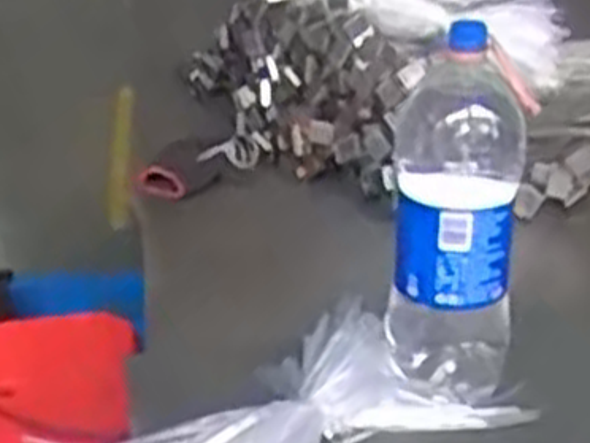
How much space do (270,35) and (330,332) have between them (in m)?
0.681

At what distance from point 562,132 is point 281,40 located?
0.421 meters

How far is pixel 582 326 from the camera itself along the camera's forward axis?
1324mm

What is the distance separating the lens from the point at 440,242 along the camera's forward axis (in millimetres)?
951

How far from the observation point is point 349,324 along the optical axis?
1.069m

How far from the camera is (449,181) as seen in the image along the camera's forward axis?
0.935 metres

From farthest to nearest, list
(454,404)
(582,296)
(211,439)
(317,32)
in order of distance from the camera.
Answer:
(317,32)
(582,296)
(454,404)
(211,439)

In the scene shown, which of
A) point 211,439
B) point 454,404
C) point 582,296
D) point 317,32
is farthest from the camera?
point 317,32

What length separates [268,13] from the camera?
166.0 cm

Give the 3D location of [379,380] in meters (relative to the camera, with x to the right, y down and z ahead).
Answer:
(0.074, 0.139, 1.029)

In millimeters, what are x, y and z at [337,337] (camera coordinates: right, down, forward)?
(37, 101, 1026)

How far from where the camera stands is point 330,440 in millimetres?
967

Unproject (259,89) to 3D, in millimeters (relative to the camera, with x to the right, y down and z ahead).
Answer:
(-48, -180, 1622)

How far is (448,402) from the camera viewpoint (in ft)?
3.317

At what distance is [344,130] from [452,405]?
20.24 inches

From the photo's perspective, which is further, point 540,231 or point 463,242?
point 540,231

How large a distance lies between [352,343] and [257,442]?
0.165m

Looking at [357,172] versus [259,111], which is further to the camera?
[259,111]

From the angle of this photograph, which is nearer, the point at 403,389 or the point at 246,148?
the point at 403,389

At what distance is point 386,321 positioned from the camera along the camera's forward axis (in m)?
1.051

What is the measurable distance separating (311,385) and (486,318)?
0.536 ft

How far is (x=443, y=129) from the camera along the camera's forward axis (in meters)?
0.934

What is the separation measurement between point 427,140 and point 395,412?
0.773 feet
